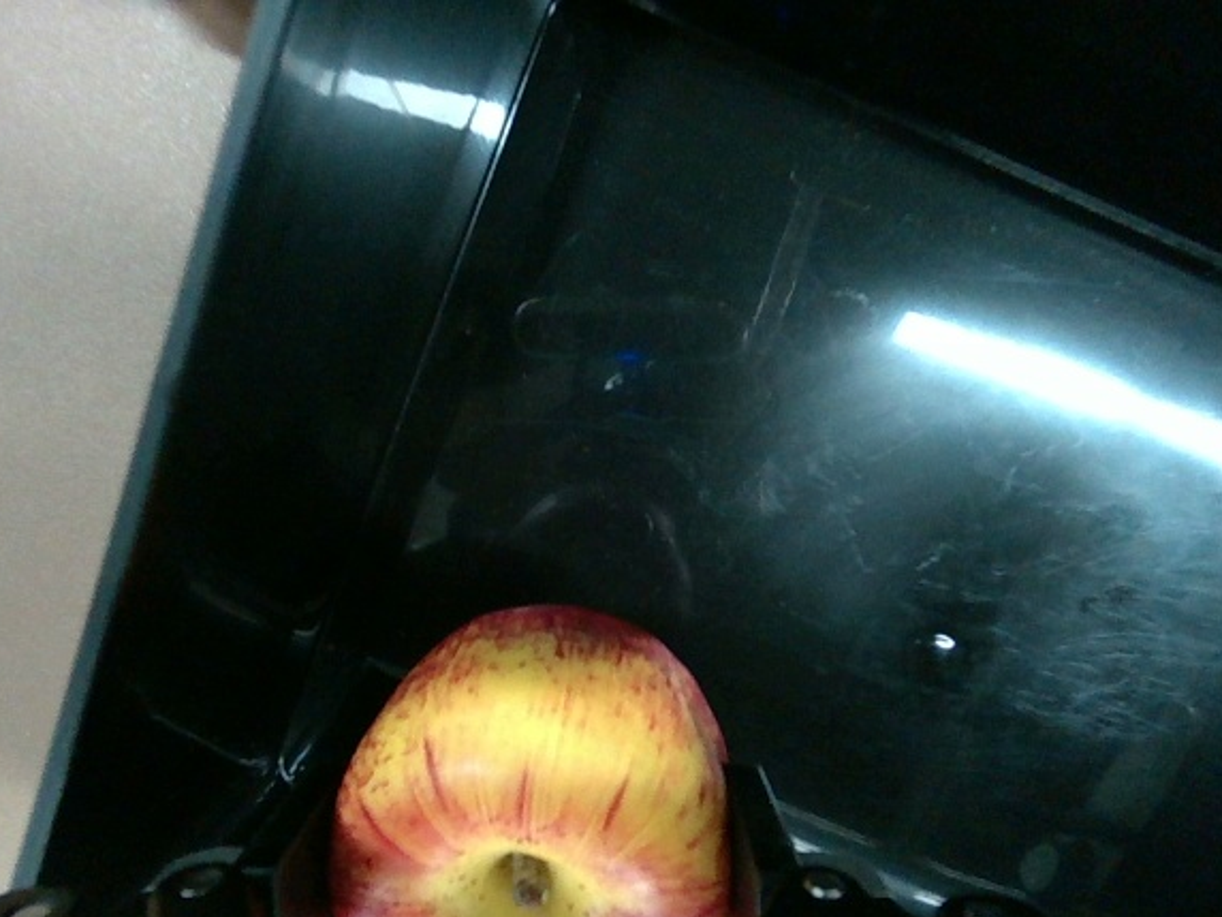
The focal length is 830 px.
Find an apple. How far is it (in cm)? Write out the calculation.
Location: (530, 845)
Endpoints: (336, 815), (725, 815)
Size in the image = 725 - 336 = 389 px
Real size ≈ 6.4 cm
Distance = focal length · real size / size in the image = 830 · 6.4 / 389 = 13.7 cm
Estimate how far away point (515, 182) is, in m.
0.19
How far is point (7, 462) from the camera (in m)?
0.22
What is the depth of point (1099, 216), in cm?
18.3
